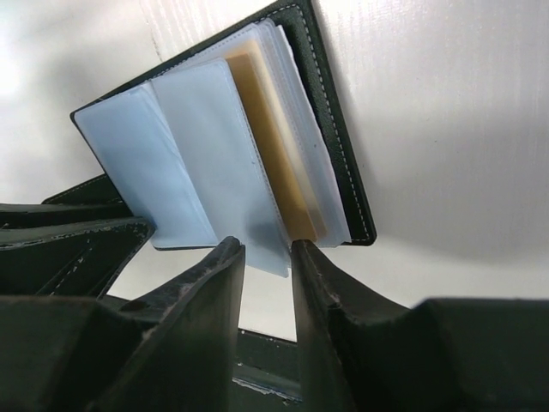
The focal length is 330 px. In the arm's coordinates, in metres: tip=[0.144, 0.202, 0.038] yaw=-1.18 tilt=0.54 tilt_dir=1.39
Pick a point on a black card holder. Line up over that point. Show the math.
Black card holder: pixel (294, 15)
Spot straight below the gripper: (276, 244)
Offset right in the image ≈ -0.003 m
Offset up in the image ≈ 0.091 m
Image right, in the arm's axes = (cos(yaw), sin(yaw)) = (cos(-1.18), sin(-1.18)) = (0.381, -0.925)
Image up, in the arm's axes = (-sin(yaw), cos(yaw)) = (0.925, 0.381)
Move = offset right · image right + offset up · image up = -0.003 · (0.381, -0.925) + 0.091 · (0.925, 0.381) = (0.083, 0.037) m
New position = tip + move = (0.144, 0.202) + (0.083, 0.037) = (0.227, 0.239) m
Distance to move = √(0.083² + 0.037²) = 0.091 m
Lined up already (within 0.02 m)? 0.091 ≥ 0.02, so no
